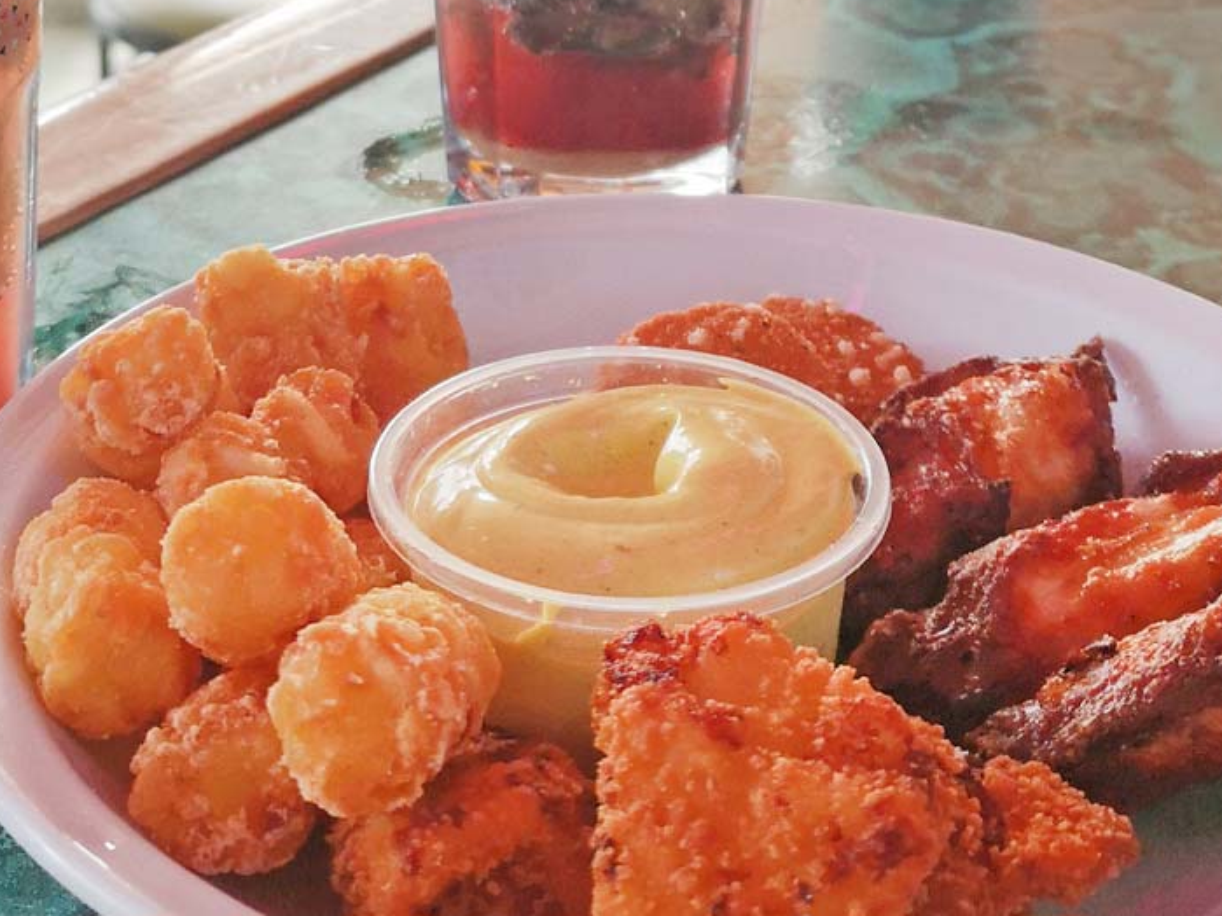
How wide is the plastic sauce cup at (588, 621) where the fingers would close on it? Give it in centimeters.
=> ~6.9 centimeters
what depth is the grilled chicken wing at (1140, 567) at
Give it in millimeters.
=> ~423 millimeters
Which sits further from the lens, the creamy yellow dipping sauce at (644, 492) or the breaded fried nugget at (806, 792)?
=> The creamy yellow dipping sauce
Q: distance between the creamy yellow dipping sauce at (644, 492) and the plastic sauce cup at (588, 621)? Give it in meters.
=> ~0.047 meters
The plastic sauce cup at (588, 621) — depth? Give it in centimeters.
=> ~41.0 centimeters
